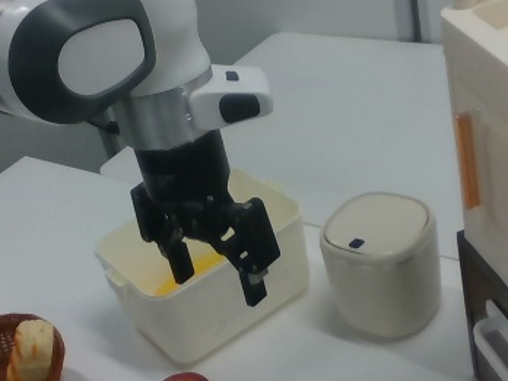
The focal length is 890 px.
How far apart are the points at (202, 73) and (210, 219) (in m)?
0.130
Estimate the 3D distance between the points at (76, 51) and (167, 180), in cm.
15.9
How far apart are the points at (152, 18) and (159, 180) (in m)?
0.141
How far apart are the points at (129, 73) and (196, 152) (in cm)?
10.9
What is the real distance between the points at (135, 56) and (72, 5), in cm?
5.7
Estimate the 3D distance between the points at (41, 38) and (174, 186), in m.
0.183
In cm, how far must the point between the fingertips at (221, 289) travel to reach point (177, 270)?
4.8
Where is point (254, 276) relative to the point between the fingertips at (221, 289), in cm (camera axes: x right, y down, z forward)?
3.1, -1.7, -5.5
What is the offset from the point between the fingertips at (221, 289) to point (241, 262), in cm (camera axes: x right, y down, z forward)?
1.9, -3.0, -6.4
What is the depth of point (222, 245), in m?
0.759
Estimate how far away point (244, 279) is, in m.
0.773
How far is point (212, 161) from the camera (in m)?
0.735
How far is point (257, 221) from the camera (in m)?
0.741
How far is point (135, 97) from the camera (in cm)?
69.0
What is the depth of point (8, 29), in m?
0.605
